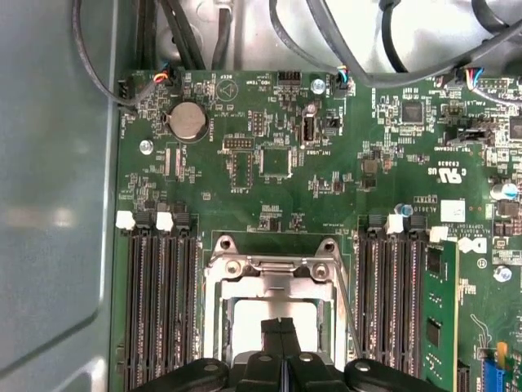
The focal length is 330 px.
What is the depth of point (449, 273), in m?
0.14
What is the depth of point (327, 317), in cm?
17.1
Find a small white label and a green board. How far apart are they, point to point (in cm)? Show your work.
Small white label: pixel (452, 208), depth ≈ 17.3 cm
Green board: pixel (258, 184), depth ≈ 17.8 cm
Offset in the image plane ≈ 10.6 cm
Depth offset = 17.8 − 17.3 = 0.5 cm
Straight-line distance = √(offset in the image plane² + depth offset²) = √(10.6² + 0.5²) = 10.6 cm
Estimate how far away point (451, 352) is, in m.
0.14
